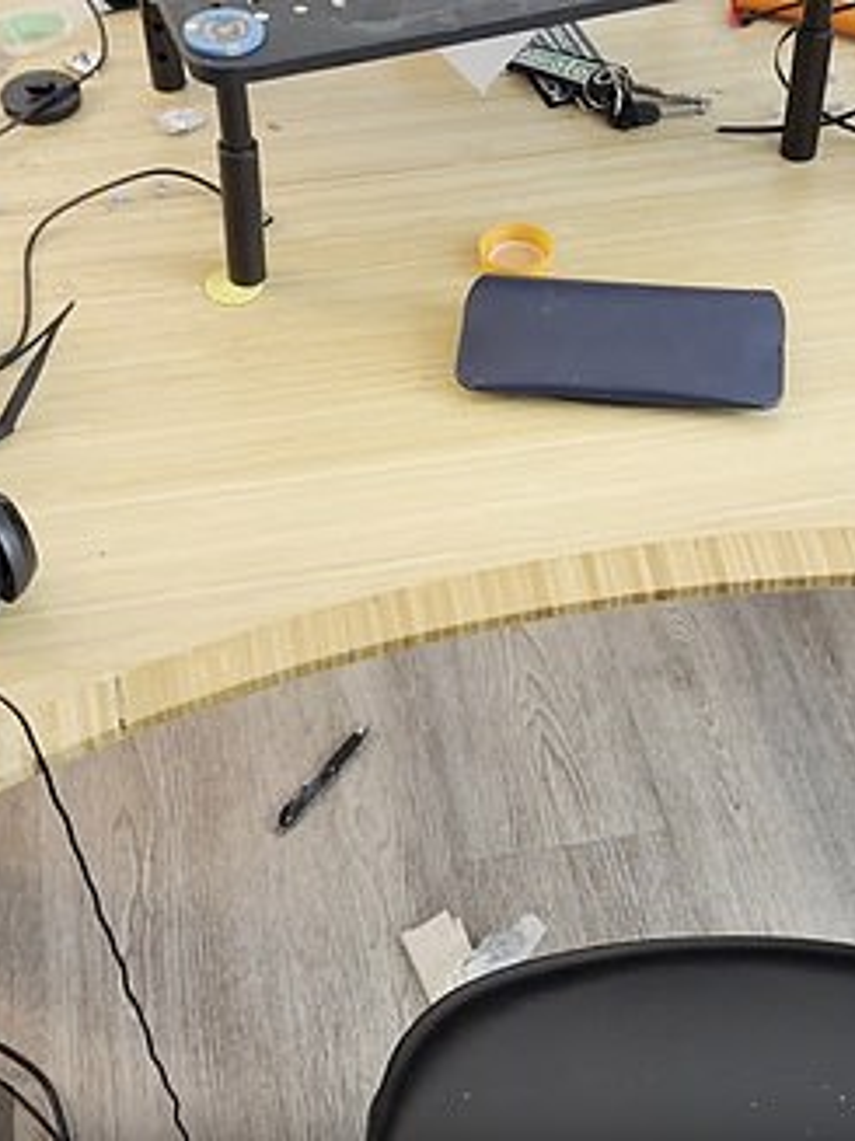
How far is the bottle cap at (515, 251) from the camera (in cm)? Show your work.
Edges: (476, 247), (555, 247)
Actual span across the line of sight ~ 4.8 cm
Apparent span = 555 - 476 = 79 px
Focal length ~ 1800 px
Distance from the camera = focal length * actual span / apparent span = 1800 * 4.8 / 79 = 109.4 cm
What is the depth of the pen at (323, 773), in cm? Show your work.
Edges: (367, 727), (276, 830)
Actual span across the line of sight ~ 13.0 cm
Apparent span = sqrt((367 - 276)**2 + (830 - 727)**2) = 137 px
Distance from the camera = focal length * actual span / apparent span = 1800 * 13.0 / 137 = 170.8 cm
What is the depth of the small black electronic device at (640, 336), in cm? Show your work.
Edges: (457, 334), (786, 353)
Actual span across the line of sight ~ 18.5 cm
Apparent span = sqrt((786 - 457)**2 + (353 - 334)**2) = 330 px
Distance from the camera = focal length * actual span / apparent span = 1800 * 18.5 / 330 = 100.9 cm
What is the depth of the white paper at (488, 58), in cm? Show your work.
Edges: (440, 55), (534, 36)
Actual span across the line of sight ~ 6.0 cm
Apparent span = sqrt((534 - 440)**2 + (55 - 36)**2) = 96 px
Distance from the camera = focal length * actual span / apparent span = 1800 * 6.0 / 96 = 112.5 cm
